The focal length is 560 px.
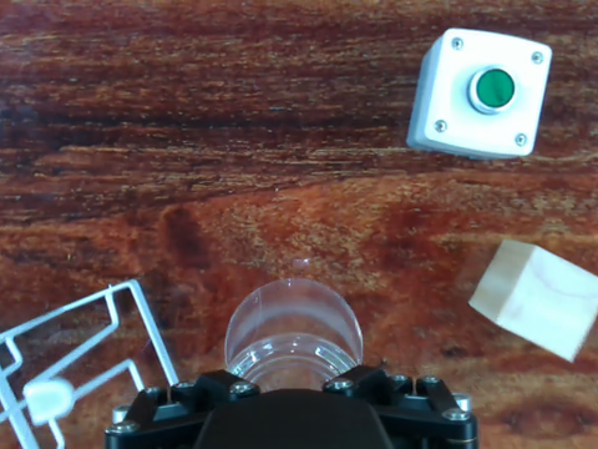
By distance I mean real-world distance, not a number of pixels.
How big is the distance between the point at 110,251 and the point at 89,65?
14.7cm

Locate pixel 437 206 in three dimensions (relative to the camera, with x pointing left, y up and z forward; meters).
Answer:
(-0.110, 0.014, 0.448)

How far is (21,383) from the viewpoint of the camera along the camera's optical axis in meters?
0.457

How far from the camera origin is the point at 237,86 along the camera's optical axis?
1.459 feet

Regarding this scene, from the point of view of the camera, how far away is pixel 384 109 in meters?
0.444

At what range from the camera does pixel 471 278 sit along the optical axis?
17.74 inches

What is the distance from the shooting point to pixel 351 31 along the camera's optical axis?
0.441m

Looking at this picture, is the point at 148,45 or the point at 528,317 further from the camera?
the point at 148,45

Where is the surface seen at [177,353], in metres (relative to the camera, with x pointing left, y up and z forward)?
(0.099, -0.105, 0.457)

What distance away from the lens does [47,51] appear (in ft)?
1.461

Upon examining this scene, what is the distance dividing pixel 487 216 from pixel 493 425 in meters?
0.169

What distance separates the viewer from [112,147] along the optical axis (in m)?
0.449

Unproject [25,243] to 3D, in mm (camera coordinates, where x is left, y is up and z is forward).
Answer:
(220, -16, 453)

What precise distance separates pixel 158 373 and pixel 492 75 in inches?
13.16

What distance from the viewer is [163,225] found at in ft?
1.481

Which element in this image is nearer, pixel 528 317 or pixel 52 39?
pixel 528 317

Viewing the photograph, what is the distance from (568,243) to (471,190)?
0.288ft

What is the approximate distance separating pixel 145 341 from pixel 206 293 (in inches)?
2.48

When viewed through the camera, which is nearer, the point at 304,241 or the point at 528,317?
the point at 528,317

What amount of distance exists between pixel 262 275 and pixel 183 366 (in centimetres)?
9.8

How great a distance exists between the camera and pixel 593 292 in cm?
38.7
